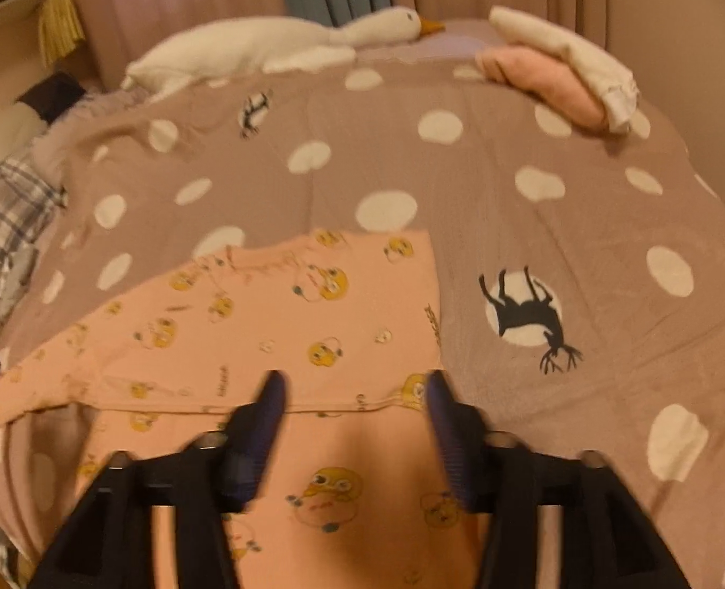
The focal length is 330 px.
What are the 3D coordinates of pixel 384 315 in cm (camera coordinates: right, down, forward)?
(1.7, 1.7, 26.2)

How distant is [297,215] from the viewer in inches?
14.86

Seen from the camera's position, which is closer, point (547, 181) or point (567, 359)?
point (567, 359)

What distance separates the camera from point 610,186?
32.8 centimetres

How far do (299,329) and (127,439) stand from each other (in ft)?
0.63

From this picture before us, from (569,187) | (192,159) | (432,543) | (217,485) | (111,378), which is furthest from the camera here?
(192,159)

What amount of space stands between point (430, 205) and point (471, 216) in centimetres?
4.8

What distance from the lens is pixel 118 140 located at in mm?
491

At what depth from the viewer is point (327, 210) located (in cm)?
37.2

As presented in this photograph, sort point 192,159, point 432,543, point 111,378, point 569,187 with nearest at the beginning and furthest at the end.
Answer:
point 432,543 → point 111,378 → point 569,187 → point 192,159

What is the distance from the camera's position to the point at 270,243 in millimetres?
353

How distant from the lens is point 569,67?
1.100 feet

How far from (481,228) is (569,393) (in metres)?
0.18

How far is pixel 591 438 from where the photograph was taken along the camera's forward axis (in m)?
0.17

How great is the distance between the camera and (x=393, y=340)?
0.25 m

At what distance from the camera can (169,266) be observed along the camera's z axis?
362mm

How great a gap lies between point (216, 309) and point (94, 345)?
0.604 feet

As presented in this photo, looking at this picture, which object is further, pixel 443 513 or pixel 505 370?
pixel 505 370

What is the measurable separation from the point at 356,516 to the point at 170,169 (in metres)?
0.61

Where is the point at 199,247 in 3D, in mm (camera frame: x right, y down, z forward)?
(-204, -58, 374)

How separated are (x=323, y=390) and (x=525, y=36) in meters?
0.58

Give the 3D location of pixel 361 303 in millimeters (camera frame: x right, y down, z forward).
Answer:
(0, 7, 271)

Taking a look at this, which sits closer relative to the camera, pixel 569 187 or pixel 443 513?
pixel 443 513
